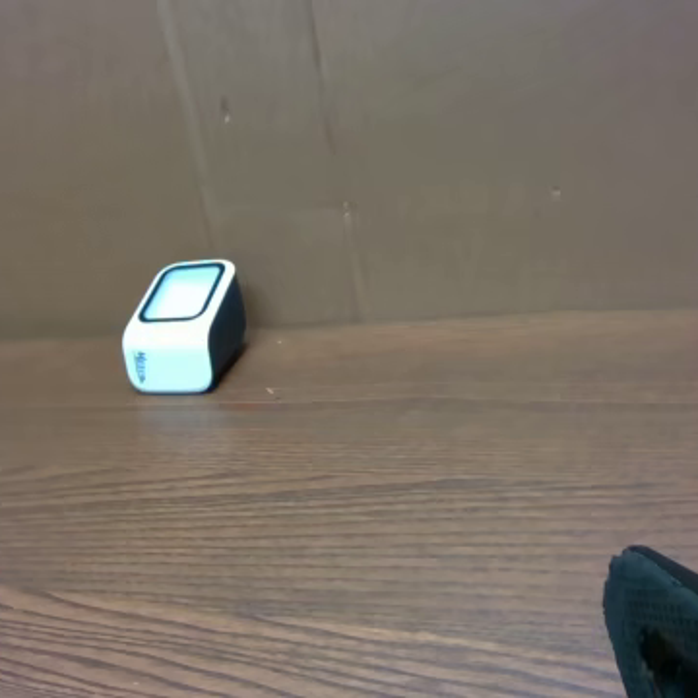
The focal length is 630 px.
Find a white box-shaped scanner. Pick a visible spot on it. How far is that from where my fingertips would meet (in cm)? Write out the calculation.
Where the fingertips would meet: at (305, 577), depth ~ 9.5 cm
White box-shaped scanner: at (185, 332), depth ~ 55.7 cm
Ahead = object depth - fingertip depth = 55.7 - 9.5 = 46.2 cm
Right of the fingertips ~ -10.7 cm
Down from the fingertips ~ -4.7 cm
Straight-line distance = sqrt(ahead**2 + right**2 + down**2) = sqrt(46.2**2 + (-10.7)**2 + (-4.7)**2) = 47.7 cm
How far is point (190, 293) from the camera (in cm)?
59.6
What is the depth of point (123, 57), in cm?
60.7
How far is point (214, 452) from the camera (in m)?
0.478
